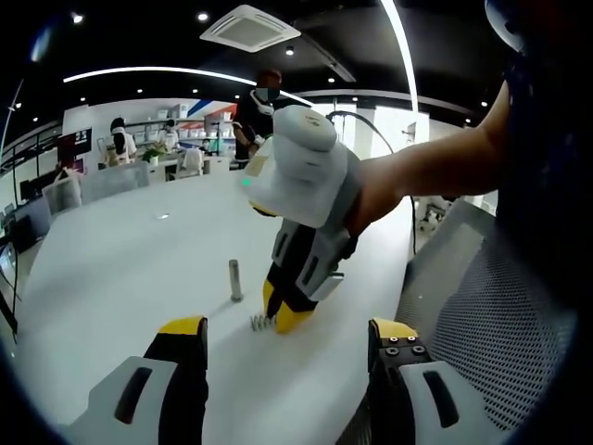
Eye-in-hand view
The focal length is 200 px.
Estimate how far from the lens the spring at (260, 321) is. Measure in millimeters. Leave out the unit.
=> 210
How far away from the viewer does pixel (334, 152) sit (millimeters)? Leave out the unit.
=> 117
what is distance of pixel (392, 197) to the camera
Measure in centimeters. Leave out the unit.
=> 15.9
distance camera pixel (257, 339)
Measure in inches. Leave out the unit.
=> 7.2
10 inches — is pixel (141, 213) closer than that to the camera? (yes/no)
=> no
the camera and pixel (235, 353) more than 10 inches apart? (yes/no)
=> no
